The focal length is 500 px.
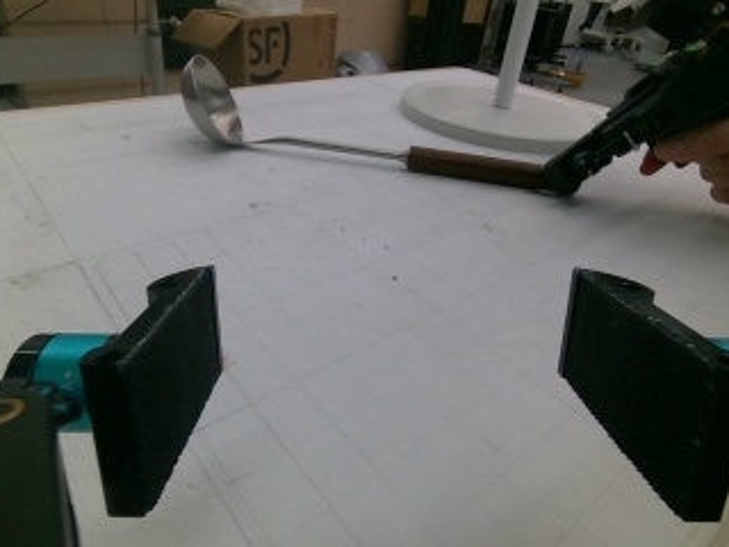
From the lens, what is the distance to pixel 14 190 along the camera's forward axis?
0.291 metres

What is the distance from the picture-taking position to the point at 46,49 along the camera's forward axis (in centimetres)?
164.3

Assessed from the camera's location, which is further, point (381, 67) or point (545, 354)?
point (381, 67)

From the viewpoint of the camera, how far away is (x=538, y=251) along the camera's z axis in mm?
294

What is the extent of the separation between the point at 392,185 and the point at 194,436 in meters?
0.234

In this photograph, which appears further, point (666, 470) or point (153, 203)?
point (153, 203)

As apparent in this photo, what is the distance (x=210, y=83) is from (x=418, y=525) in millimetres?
345

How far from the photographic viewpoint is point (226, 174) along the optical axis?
340mm

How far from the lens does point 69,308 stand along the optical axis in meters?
0.208

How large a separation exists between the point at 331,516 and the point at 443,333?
99 millimetres

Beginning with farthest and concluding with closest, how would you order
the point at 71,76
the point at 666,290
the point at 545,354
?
the point at 71,76 > the point at 666,290 > the point at 545,354

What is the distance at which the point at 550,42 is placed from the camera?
355.6 cm

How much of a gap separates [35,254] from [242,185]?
0.130 m

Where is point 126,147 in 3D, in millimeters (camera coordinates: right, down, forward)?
(-179, -95, 363)

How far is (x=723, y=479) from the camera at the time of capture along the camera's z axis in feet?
0.235

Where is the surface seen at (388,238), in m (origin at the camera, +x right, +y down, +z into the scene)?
(0.014, -0.021, 0.289)

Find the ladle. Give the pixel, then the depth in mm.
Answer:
[210, 101], 373 mm

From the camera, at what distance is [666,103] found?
30.4cm
